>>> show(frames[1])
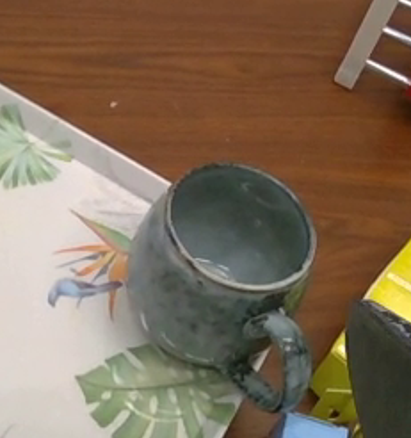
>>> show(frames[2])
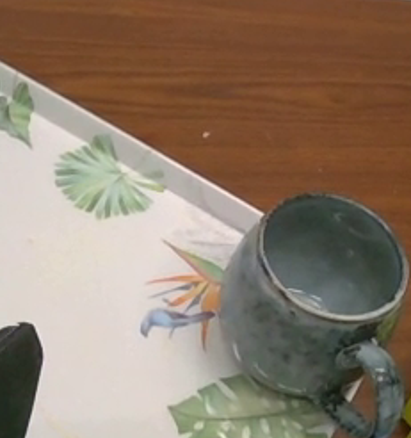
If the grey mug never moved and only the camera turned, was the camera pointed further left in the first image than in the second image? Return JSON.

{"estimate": "no"}

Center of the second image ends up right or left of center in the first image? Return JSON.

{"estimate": "left"}

